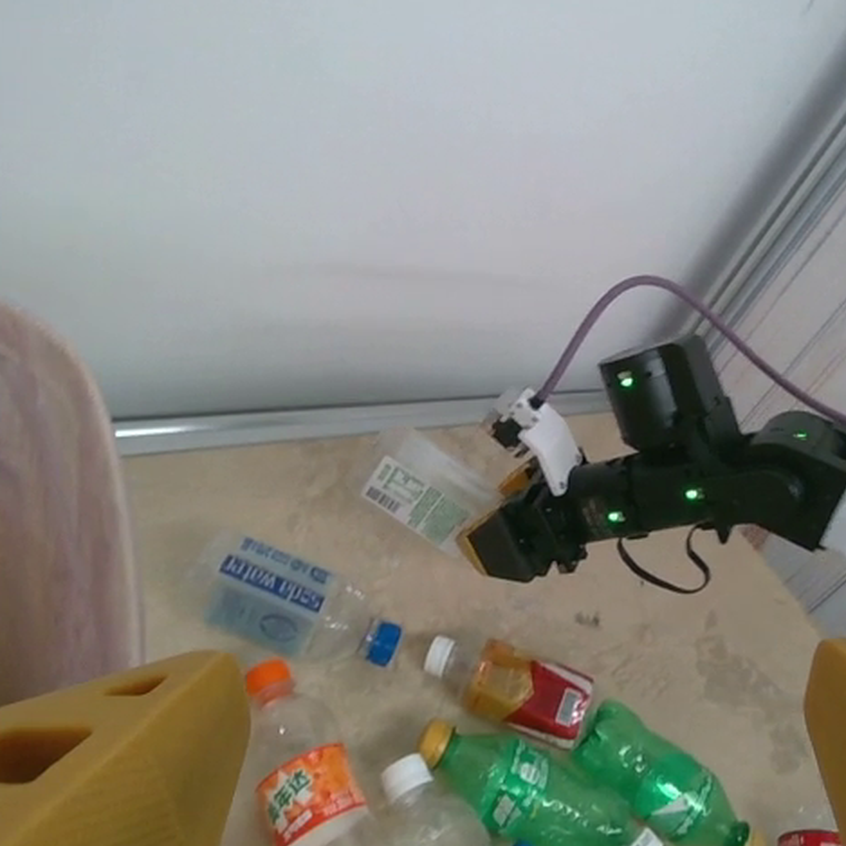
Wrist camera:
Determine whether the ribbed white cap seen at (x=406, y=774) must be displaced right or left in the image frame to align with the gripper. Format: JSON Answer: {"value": "right"}
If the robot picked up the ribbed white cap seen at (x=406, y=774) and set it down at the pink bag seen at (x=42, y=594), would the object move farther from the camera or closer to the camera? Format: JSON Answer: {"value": "closer"}
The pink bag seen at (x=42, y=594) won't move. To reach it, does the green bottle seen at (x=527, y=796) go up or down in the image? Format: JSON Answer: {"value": "up"}
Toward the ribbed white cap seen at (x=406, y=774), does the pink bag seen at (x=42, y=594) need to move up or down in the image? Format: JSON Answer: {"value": "down"}
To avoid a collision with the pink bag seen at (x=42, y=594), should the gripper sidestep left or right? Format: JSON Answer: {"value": "right"}
